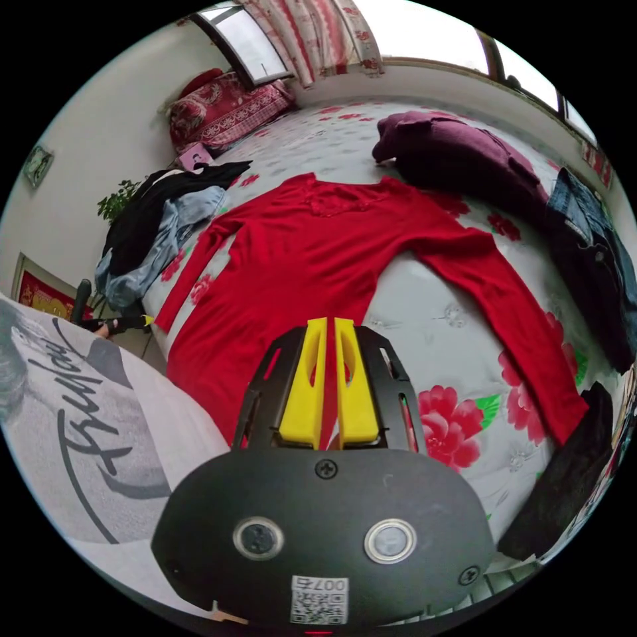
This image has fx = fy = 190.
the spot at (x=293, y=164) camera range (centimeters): 55.7
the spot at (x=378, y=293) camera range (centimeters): 29.2
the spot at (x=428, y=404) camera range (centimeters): 21.7
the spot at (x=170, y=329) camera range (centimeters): 42.3
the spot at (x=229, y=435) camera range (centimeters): 27.3
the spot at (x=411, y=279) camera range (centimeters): 28.3
